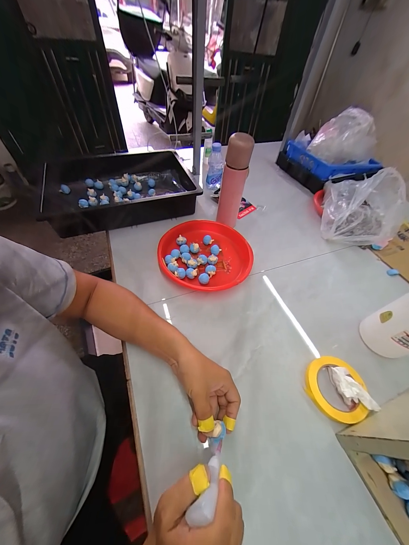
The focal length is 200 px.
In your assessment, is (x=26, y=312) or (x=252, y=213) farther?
(x=252, y=213)

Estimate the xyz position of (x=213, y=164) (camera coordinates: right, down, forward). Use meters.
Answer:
(0.035, -0.394, 0.719)

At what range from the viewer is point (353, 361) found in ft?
1.450

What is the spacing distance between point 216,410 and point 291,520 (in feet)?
0.546

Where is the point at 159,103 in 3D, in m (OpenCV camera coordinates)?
(-0.484, -1.839, 2.146)

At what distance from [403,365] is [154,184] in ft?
2.845

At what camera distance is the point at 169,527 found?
216mm

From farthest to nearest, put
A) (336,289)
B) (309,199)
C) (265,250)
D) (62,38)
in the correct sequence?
(62,38)
(309,199)
(265,250)
(336,289)

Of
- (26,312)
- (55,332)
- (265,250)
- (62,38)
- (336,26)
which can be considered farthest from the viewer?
(336,26)

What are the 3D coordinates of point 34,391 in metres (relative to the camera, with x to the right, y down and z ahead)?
(-0.217, 0.152, 0.252)

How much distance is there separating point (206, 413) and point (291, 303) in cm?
33.9

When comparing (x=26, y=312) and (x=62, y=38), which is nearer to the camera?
(x=26, y=312)

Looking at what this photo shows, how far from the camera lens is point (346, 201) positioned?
62.3cm

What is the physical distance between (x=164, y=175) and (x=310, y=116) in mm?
2215

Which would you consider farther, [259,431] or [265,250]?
[265,250]

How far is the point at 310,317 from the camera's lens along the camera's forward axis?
49.9 centimetres

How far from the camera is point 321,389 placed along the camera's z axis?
1.268ft

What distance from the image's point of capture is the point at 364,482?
0.308 m

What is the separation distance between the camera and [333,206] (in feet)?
2.116

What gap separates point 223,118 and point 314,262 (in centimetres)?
243.8

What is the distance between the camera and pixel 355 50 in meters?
1.587

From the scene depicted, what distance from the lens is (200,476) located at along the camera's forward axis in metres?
0.232

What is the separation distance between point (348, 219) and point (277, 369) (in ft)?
1.731
